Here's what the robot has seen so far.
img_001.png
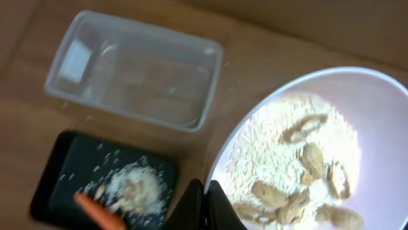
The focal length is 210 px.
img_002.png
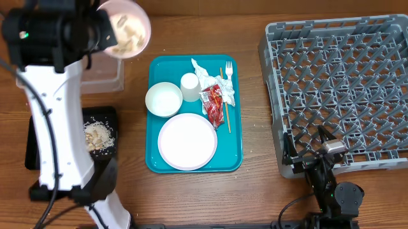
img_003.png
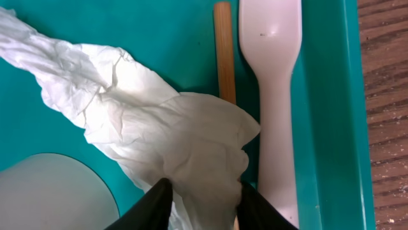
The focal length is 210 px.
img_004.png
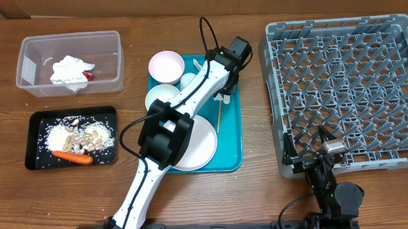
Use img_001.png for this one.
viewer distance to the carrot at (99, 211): 16.9 in.
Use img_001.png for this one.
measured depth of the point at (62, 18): 21.1 in.
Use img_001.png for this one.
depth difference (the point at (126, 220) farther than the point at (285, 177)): 11.8 in.
